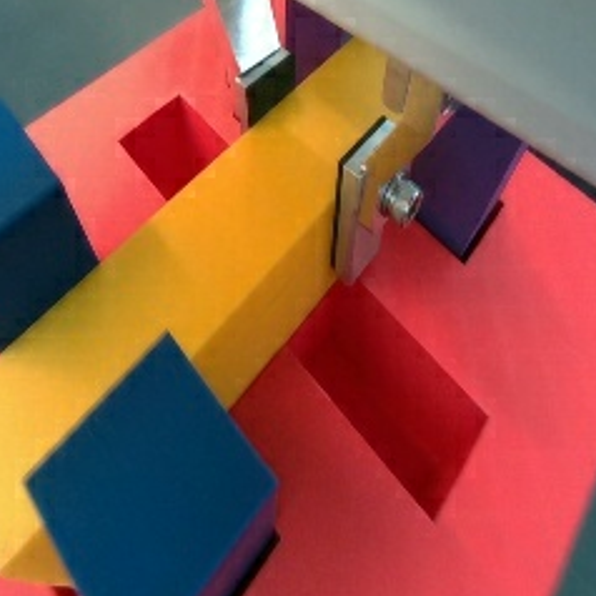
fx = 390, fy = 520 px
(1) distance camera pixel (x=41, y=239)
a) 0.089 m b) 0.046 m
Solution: a
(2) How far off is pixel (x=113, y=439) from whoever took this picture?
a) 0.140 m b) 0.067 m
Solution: b
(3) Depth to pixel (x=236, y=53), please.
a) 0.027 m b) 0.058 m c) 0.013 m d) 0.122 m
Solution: d
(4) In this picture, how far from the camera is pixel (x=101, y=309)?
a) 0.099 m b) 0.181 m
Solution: a
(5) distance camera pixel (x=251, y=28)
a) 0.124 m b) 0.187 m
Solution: a
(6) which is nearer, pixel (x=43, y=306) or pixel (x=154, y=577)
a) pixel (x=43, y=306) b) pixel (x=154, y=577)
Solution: b
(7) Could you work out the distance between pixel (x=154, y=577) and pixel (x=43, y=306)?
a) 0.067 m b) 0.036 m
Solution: a
